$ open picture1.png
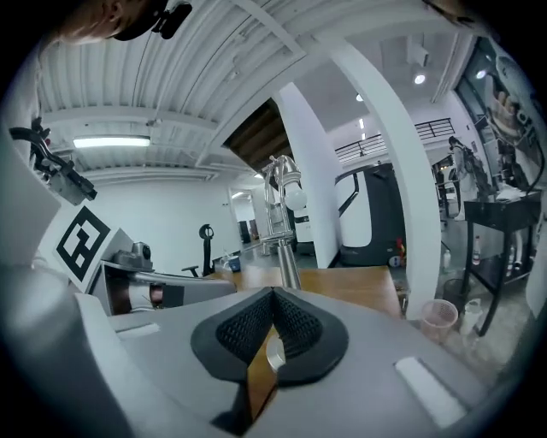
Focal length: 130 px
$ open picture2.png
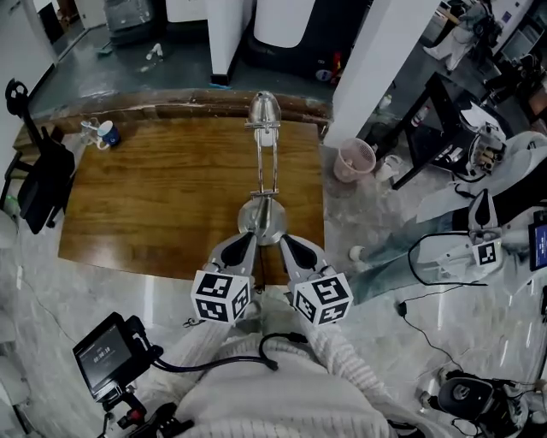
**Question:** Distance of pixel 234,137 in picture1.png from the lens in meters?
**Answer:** 2.3 meters

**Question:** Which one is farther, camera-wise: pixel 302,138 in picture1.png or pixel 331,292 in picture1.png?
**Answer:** Pixel 302,138 in picture1.png

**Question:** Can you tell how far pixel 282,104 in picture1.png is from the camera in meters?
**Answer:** 1.3 meters

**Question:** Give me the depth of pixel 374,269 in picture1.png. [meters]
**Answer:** 0.4 meters

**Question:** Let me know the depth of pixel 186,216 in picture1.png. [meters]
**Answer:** 3.1 meters

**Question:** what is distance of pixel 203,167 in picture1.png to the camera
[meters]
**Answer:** 3.2 meters

